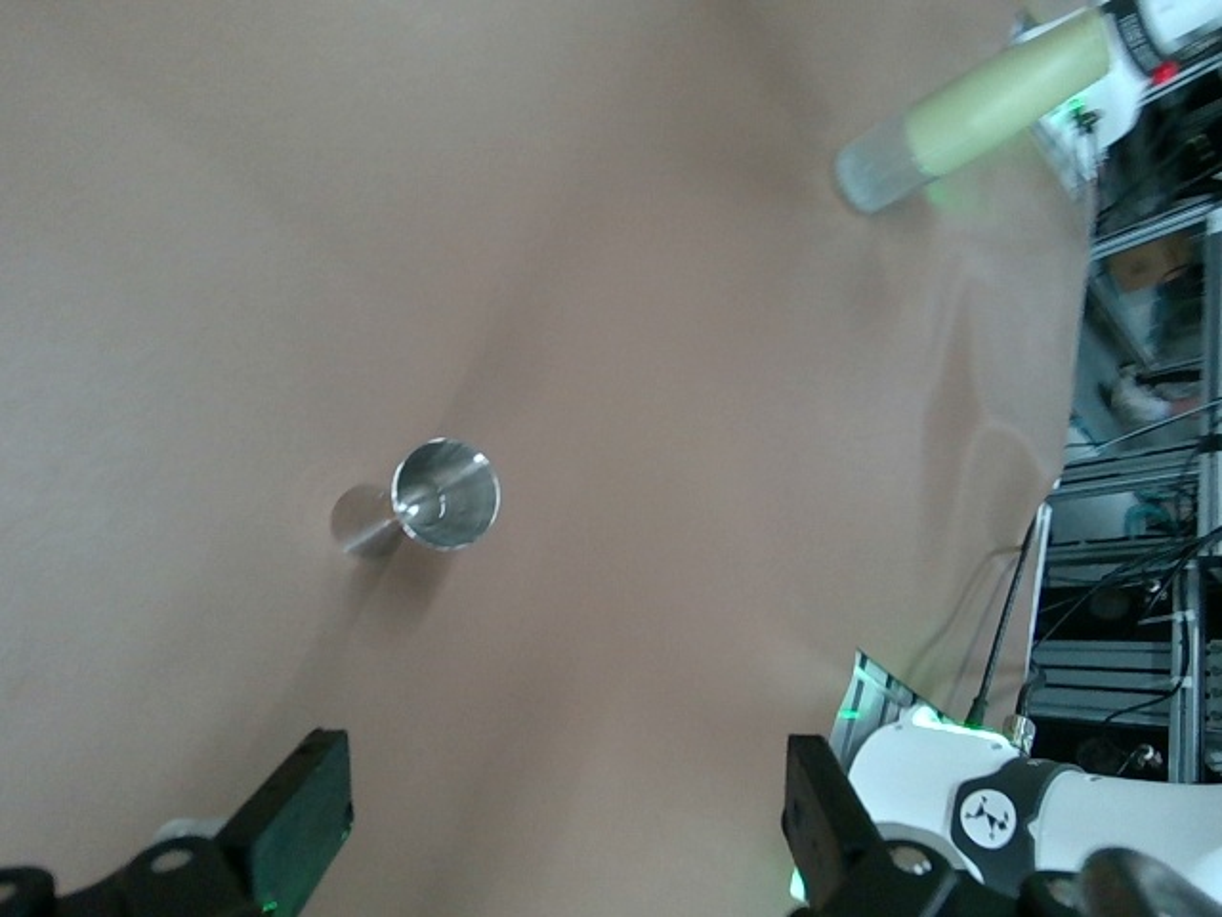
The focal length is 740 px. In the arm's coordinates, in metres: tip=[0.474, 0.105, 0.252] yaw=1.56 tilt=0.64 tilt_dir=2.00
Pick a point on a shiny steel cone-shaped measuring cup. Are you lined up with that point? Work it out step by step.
Shiny steel cone-shaped measuring cup: pixel (455, 511)
Spot straight below the gripper: (317, 661)
Gap right in the picture ≈ 0.038 m
Gap up in the picture ≈ 0.071 m
Picture right, in the arm's axes = (cos(yaw), sin(yaw)) = (cos(1.56), sin(1.56)) = (0.011, 1.000)
Picture up, in the arm's axes = (-sin(yaw), cos(yaw)) = (-1.000, 0.011)
Move = gap right · picture right + gap up · picture up = 0.038 · (0.011, 1.000) + 0.071 · (-1.000, 0.011) = (-0.071, 0.039) m
Target = tip + move = (0.474, 0.105) + (-0.071, 0.039) = (0.403, 0.144) m
Length of the move = √((-0.071)² + 0.039²) = 0.081 m
Lined up (within 0.02 m)? 0.081 ≥ 0.02, so no
